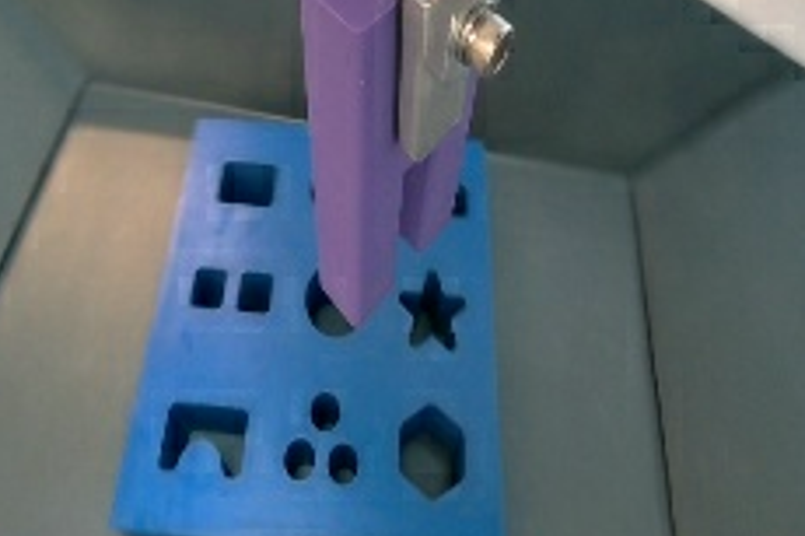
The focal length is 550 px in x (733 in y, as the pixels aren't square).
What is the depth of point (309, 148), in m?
0.435
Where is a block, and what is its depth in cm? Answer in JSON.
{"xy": [264, 422], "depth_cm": 33.9}
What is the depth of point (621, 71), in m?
0.429
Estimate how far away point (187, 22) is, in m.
0.469
